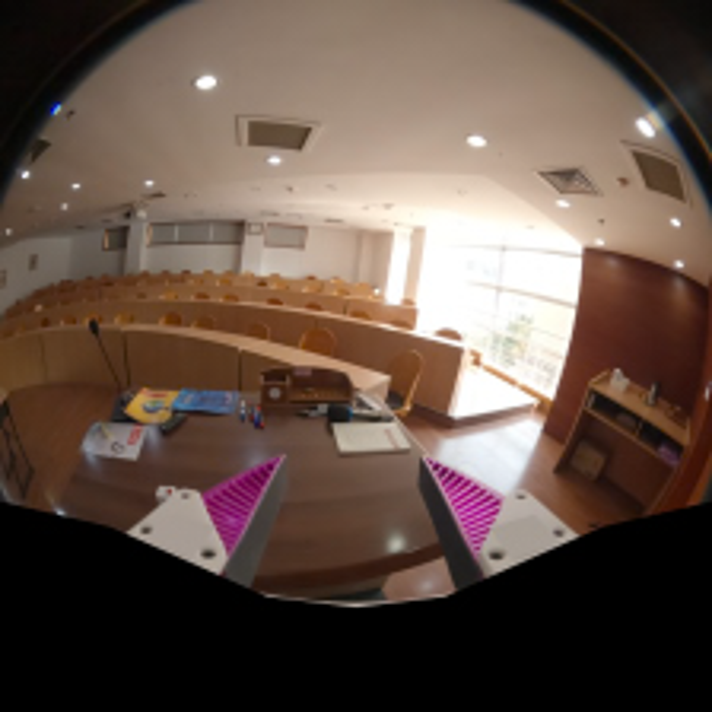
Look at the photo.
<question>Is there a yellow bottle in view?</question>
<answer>No</answer>
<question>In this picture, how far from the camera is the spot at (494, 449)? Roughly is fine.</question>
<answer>2.6 meters</answer>
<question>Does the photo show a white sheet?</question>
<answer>Yes</answer>
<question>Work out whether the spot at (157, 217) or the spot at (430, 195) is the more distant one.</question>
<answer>The spot at (157, 217)</answer>
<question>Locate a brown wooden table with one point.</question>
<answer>(335, 494)</answer>
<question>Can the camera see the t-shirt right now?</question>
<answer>No</answer>
